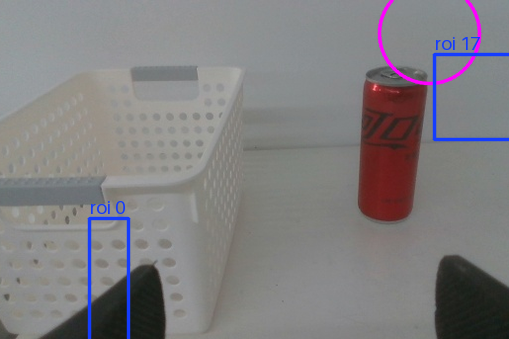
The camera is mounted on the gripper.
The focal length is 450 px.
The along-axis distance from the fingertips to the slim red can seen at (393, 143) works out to 29.2 centimetres.
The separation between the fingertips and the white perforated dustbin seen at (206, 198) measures 19.8 centimetres.
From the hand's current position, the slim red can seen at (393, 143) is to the right.
